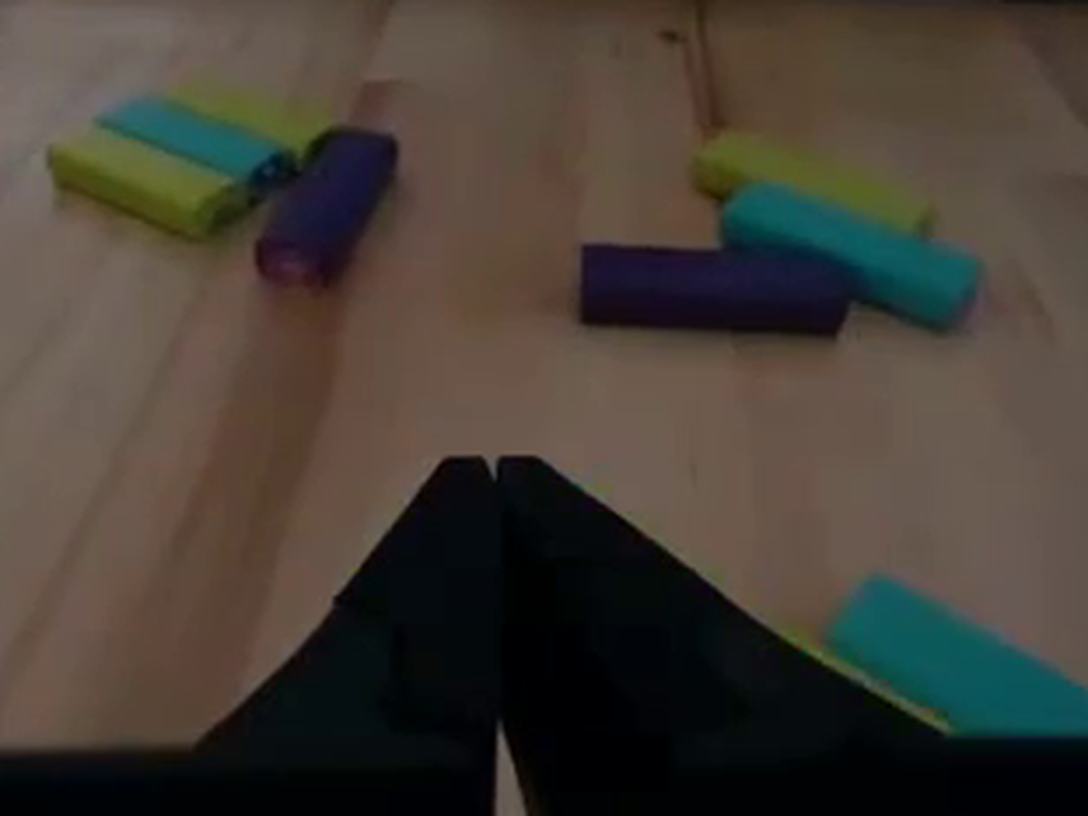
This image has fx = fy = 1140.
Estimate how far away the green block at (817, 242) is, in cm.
33.0
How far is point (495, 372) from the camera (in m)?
0.319
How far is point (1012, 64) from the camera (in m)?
0.468
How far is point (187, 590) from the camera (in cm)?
26.1
